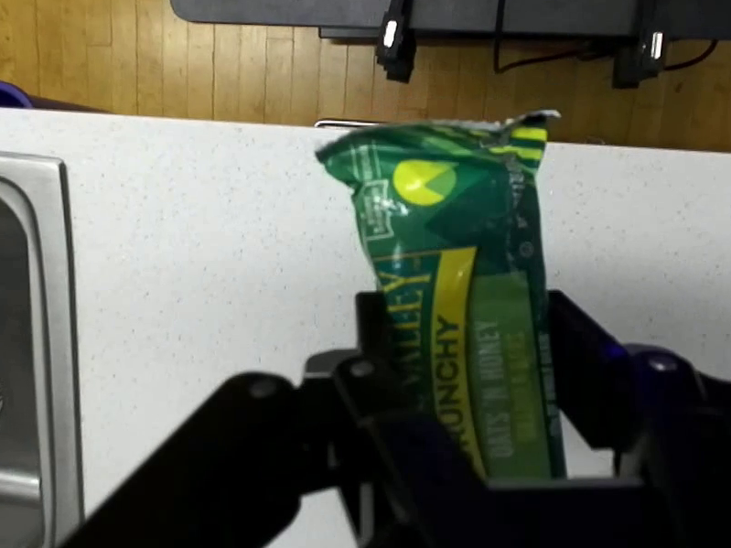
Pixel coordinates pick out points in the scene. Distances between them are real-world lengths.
[request] I'd like to know the distance between point x=103, y=473 and point x=586, y=109.
[reply] My estimate is 113 cm.
[request] Kindly provide the distance between point x=6, y=48 and point x=88, y=489.
[reply] Approximately 118 cm.
[request] Is point x=273, y=224 located more distant from the camera compared to point x=607, y=136? Return a boolean.
[reply] False
[request] Which of point x=103, y=473 and point x=6, y=48 is at the front, depth-wise?
[reply] Point x=103, y=473 is closest.
[request] What's the depth to point x=28, y=11?
[reply] It's roughly 144 cm from the lens.
